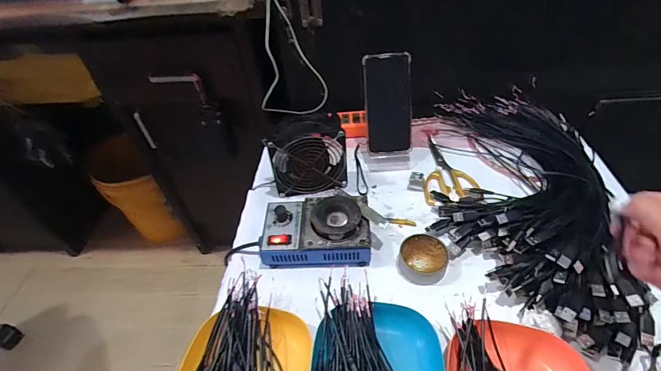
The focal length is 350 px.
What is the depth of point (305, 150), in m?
0.549
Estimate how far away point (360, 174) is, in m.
0.630
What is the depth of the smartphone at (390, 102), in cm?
61.3
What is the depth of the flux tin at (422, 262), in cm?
48.4
